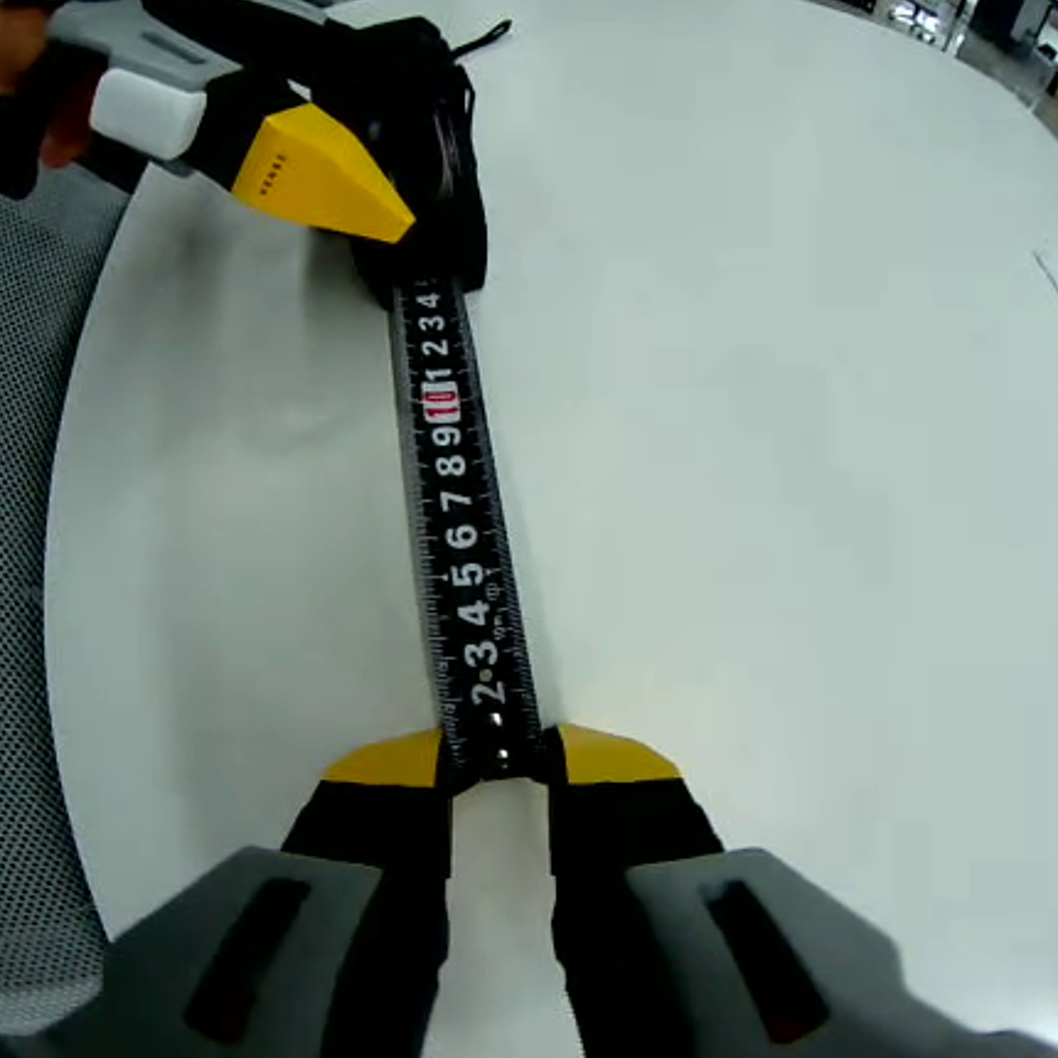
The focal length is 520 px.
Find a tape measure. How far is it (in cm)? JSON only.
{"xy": [478, 650], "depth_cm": 11.8}
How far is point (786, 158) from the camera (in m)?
0.20
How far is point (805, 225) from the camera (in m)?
0.18
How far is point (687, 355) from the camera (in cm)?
15.7
